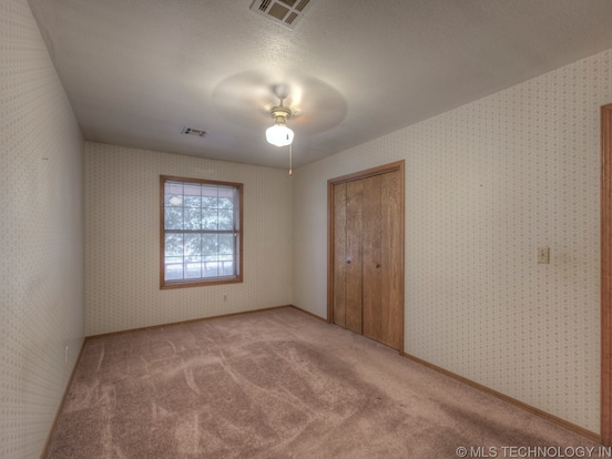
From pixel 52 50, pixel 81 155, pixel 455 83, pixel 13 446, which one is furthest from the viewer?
pixel 81 155

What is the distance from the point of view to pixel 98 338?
12.0ft

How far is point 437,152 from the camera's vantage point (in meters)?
2.90

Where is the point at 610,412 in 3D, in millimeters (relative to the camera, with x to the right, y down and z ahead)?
(1922, 1159, 1862)

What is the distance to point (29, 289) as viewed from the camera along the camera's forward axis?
4.94ft

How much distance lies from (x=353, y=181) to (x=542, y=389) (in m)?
2.82

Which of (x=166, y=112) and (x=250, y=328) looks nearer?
(x=166, y=112)

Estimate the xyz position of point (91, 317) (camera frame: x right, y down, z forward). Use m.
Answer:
(-2.74, 1.12, 3.68)

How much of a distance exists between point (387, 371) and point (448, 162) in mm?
2102

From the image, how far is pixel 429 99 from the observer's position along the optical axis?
2.55 meters

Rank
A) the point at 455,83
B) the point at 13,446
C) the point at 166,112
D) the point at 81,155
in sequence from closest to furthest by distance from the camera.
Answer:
the point at 13,446
the point at 455,83
the point at 166,112
the point at 81,155

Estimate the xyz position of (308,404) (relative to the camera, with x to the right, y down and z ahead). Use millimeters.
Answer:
(20, 1367, 2279)

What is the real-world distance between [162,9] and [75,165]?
219 centimetres

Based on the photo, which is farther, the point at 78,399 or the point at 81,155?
the point at 81,155

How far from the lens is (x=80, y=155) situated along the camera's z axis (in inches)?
129

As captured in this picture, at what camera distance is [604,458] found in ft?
5.75

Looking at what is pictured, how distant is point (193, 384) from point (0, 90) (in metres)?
2.40

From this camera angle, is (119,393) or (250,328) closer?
(119,393)

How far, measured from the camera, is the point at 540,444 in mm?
1865

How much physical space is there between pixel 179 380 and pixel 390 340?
7.54 feet

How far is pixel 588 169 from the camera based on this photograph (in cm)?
196

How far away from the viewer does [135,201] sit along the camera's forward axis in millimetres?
3988

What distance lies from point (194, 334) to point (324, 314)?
1862 millimetres
